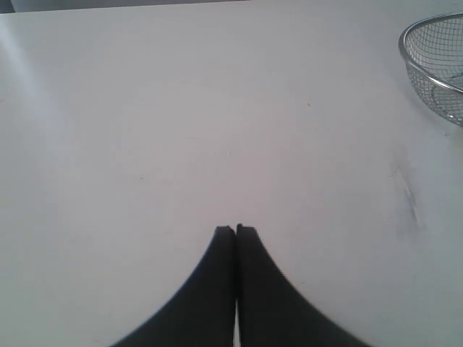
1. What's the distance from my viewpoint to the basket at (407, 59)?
345 mm
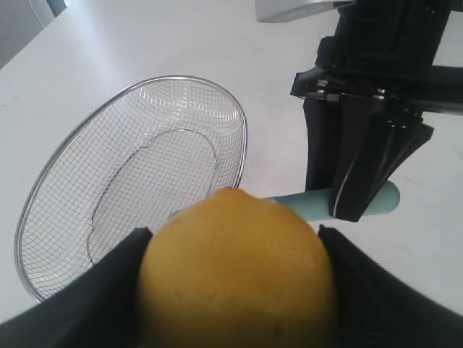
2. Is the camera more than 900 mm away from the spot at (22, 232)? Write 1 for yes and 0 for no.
0
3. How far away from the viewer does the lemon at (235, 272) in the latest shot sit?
82 mm
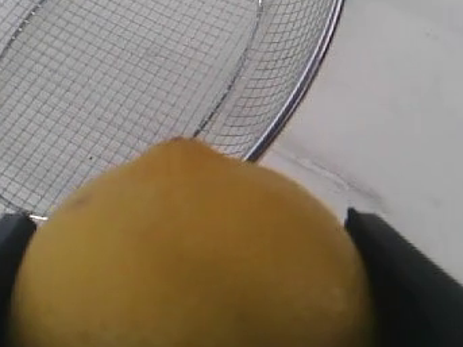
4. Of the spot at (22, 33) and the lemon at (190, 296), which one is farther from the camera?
the spot at (22, 33)
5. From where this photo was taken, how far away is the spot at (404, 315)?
94 mm
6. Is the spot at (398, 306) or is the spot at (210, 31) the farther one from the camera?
the spot at (210, 31)
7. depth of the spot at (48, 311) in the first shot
225 mm
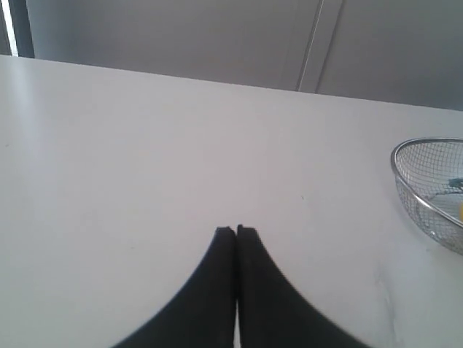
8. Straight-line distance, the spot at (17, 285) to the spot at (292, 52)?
864 mm
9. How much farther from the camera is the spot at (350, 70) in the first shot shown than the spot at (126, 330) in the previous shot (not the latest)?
373 mm
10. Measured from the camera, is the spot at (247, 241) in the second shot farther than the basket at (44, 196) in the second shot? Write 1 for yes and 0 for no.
0
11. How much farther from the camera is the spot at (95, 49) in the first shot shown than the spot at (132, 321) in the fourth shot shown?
240 mm
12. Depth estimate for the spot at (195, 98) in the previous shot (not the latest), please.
359 mm
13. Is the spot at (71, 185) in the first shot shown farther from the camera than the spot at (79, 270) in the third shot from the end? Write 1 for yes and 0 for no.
0
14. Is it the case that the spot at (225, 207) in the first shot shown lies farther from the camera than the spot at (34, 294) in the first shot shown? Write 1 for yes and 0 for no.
1
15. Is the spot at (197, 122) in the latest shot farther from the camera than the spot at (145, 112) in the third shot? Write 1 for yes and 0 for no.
1
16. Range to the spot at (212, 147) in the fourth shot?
489 mm
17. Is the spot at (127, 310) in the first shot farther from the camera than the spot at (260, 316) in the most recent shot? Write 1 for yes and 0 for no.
1
